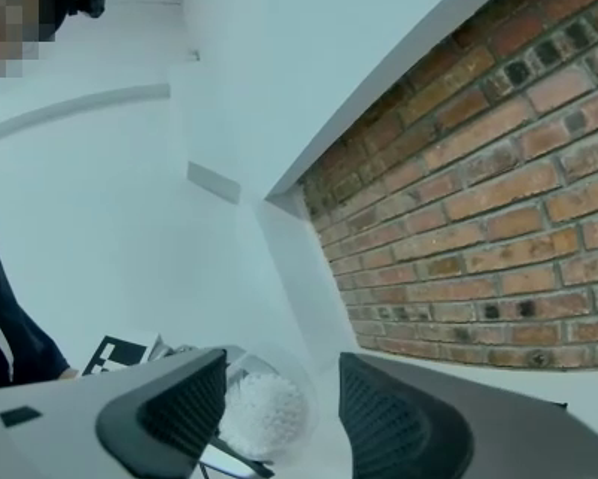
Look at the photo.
1. Who's closer to the camera, the spot at pixel (x=378, y=93) or the spot at pixel (x=146, y=103)?
The spot at pixel (x=378, y=93).
2. Who's closer to the camera, the spot at pixel (x=388, y=384) or the spot at pixel (x=299, y=335)?
The spot at pixel (x=388, y=384).
3. Who's closer to the camera, the spot at pixel (x=425, y=135) or the spot at pixel (x=78, y=251)?
The spot at pixel (x=425, y=135).
4. What distance is there between the spot at pixel (x=388, y=384) and the spot at pixel (x=328, y=193)? Roughly is fine.
28 inches.
5. How far is the spot at pixel (x=328, y=193) from where the picture was taken? Roughly is fine.
29 inches.
